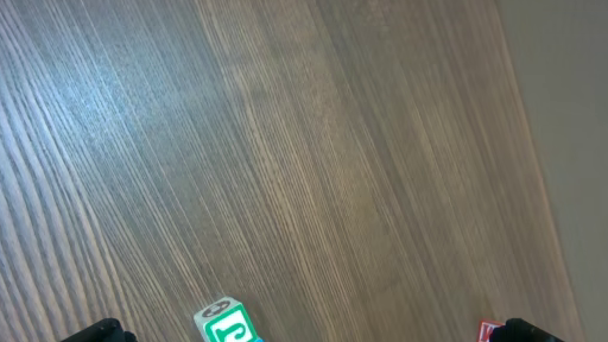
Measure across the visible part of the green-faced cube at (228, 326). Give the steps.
Real span ~ 3.2 cm
Edge pixels: (204, 340), (247, 316)
Apparent span = sqrt((247 - 204)**2 + (340 - 316)**2) = 49 px
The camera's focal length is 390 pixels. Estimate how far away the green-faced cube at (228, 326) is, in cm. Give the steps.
Depth = focal length * real span / apparent span = 390 * 3.2 / 49 = 25.5 cm
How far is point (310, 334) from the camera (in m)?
0.323
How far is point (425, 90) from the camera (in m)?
0.407
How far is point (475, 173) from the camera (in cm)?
44.0
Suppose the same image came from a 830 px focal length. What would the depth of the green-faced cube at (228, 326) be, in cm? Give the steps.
Depth = focal length * real span / apparent span = 830 * 3.2 / 49 = 54.2 cm
